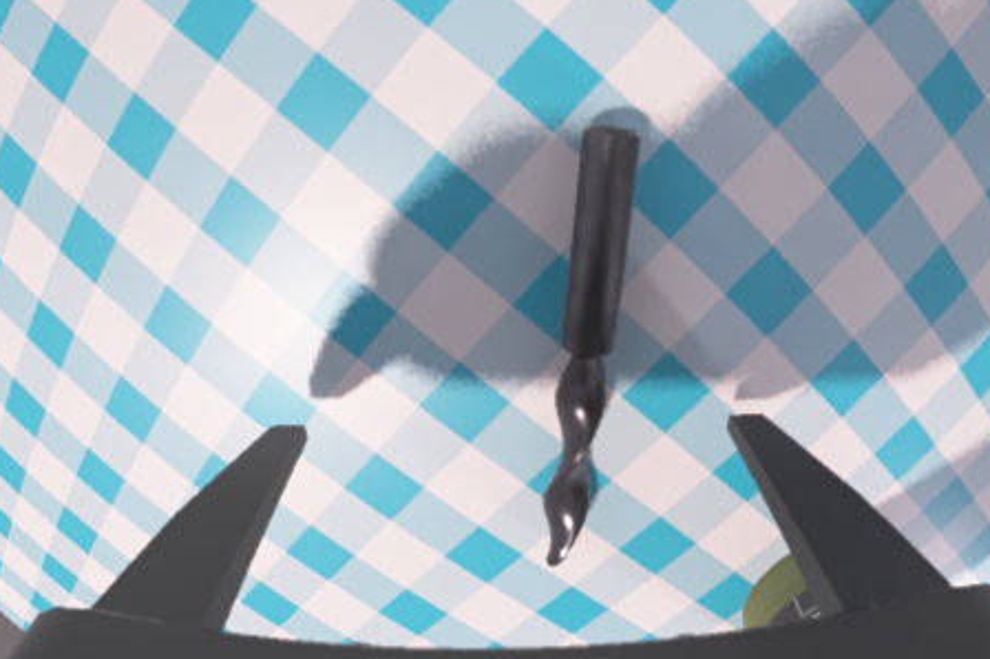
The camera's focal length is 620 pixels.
Q1. Estimate the gripper-frame move that brings the fingertips to the drill bit. (Unit: centimetres) Format: JSON Positive means left and up and forward.
A1. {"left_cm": -1.4, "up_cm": 2.5, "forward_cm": -0.1}

Q2. Find the gripper displacement, left-right and up-down in the camera view, that aligns it with point (403, 206). (Unit: centimetres) Format: JSON Positive means left and up.
A2. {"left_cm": 2.3, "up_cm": 4.5}

Q3. How far from the tips of my gripper is point (144, 452) (centimetres)? Format: JSON
A3. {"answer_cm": 10.4}

